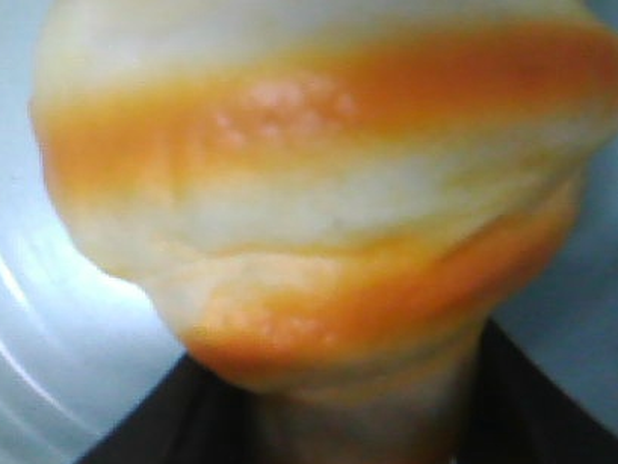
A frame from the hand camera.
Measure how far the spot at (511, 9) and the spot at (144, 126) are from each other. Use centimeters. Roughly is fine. 4 cm
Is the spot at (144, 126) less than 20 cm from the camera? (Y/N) Y
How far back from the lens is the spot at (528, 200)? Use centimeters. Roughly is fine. 9 cm
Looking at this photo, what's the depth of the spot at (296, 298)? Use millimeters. 81 mm
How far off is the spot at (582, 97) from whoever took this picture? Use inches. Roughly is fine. 3 in
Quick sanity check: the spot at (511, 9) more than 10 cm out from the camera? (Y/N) N
